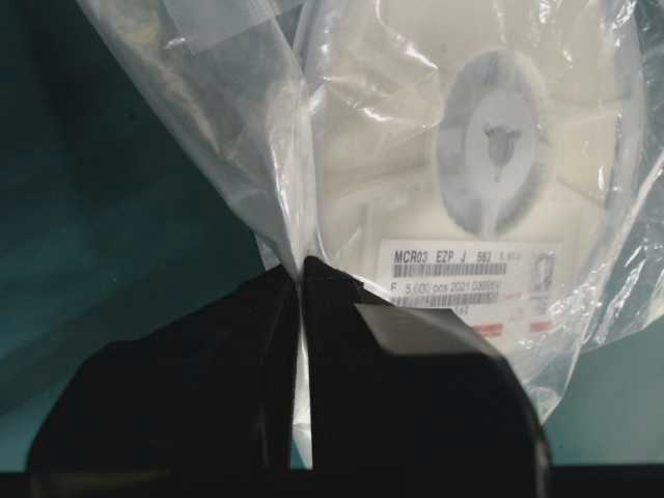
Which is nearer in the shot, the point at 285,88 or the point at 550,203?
the point at 285,88

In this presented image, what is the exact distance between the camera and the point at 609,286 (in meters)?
0.25

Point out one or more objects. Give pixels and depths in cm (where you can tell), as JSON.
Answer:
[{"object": "film", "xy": [228, 93]}, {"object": "reel", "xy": [488, 145], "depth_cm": 19.2}]

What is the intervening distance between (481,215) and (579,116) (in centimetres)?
5.0

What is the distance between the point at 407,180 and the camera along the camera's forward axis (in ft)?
0.60

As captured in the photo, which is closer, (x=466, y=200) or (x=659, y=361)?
(x=466, y=200)

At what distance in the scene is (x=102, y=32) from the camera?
0.482 feet

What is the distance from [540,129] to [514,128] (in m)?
0.01

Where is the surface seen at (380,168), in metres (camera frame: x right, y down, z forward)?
(0.016, -0.020, 0.177)

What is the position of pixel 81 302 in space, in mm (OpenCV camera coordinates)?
(-48, 12, 132)

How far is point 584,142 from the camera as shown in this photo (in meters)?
0.22

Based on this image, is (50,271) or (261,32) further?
(261,32)

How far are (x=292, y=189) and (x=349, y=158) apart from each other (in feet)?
0.06

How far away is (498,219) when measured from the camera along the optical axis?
199mm

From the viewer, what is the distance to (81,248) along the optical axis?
13.0 centimetres

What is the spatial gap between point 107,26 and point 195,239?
5.2 cm

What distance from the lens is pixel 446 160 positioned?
0.19 metres

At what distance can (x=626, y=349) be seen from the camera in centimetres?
27.6
